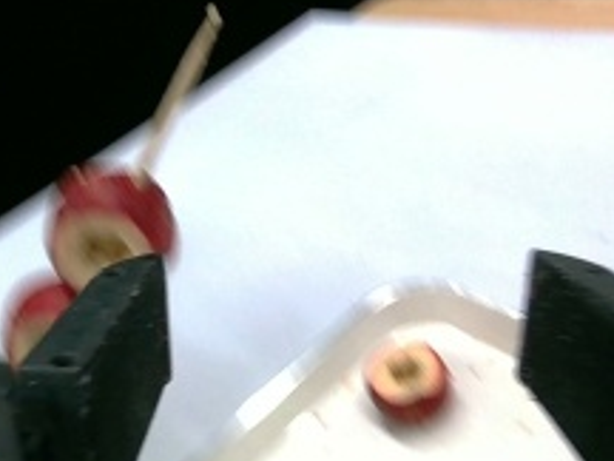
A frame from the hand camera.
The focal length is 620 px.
Depth check: which is nearer the camera, the spot at pixel 368,314 or the spot at pixel 297,280?
The spot at pixel 368,314.

Estimate the true distance between the spot at pixel 297,280 and the spot at pixel 379,175. [inches]
Roughly 3.5 inches.

What depth does the camera see the spot at pixel 379,175 at (inches)?
Roughly 14.2 inches.

please estimate depth for the spot at pixel 373,27
[inches]
Roughly 21.8 inches.

Report the depth value at the spot at pixel 44,172. [inches]
Roughly 50.0 inches.

What's the camera depth reading for the spot at pixel 353,365 (inches)?
Roughly 9.8 inches.

Under 10 inches from the camera, the spot at pixel 15,285?
Nope.

The spot at pixel 15,285 is how far from the spot at pixel 353,365 (inches)?
Roughly 10.2 inches.

